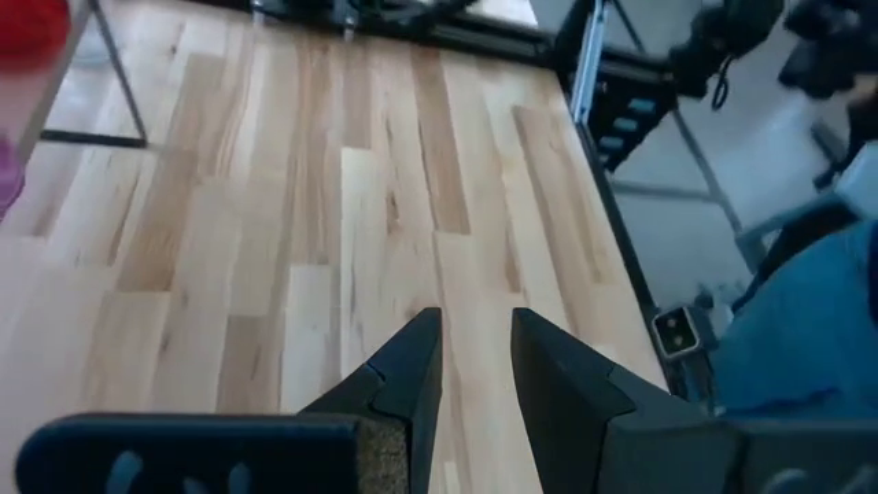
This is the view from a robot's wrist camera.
Q: Where does the red vase sit, left or right, with respect to the gripper? Reply in plain English.
A: That's left.
Q: distance from camera to the red vase? Reply in plain English.
A: I'd say 24 cm.
Q: What is the vertical displacement of the red vase from the gripper axis in the tool frame? Reply in plain English.
A: Around 8 cm up, I think.
